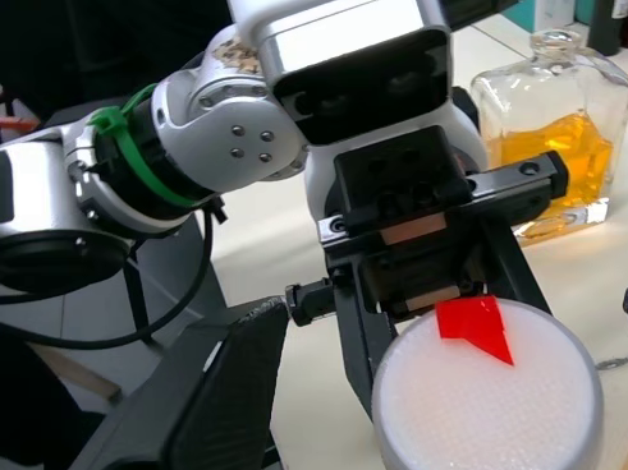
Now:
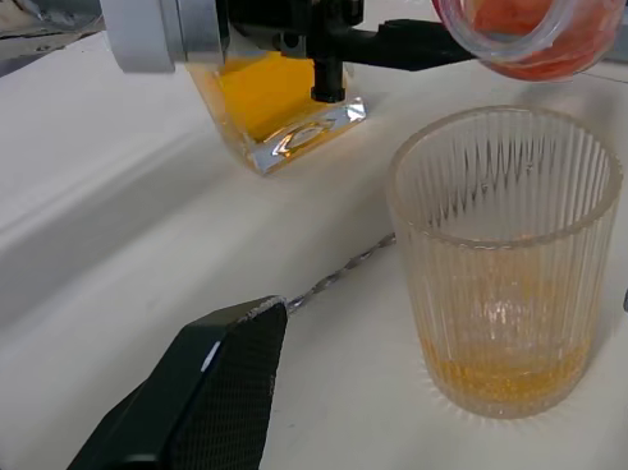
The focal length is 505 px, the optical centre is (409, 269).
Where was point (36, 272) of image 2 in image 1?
[311, 278]
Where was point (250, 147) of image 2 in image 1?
hidden
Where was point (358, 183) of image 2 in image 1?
[584, 291]
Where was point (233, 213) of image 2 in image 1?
hidden
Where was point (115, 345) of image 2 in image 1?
hidden
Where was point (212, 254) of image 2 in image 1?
hidden
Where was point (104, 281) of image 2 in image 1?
hidden
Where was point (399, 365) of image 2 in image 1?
out of view
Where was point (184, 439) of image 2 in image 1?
on the gripper
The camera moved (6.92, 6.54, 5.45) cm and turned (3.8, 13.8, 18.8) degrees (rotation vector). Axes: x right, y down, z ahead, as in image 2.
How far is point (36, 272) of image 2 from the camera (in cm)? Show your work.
Same point in image 1: (311, 278)
Lens distortion: too large to triangulate
Depth ≈ 28.8 cm
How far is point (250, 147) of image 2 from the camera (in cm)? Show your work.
Same point in image 1: hidden, so can't triangulate
Depth ≈ 30.9 cm
